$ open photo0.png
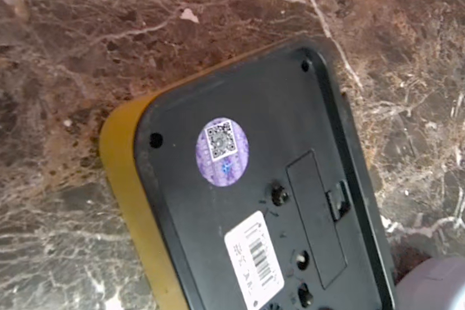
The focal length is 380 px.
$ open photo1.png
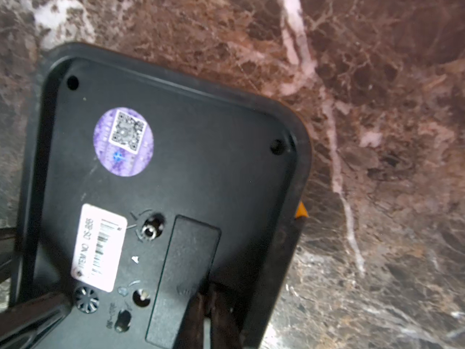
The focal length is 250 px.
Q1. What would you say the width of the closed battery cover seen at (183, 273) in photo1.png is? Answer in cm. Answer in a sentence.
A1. The physical width of the closed battery cover seen at (183, 273) in photo1.png comes out to 1.5 cm.

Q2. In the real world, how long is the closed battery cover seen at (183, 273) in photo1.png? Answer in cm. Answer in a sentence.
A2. At full length, the closed battery cover seen at (183, 273) in photo1.png measures close to 5.3 cm.

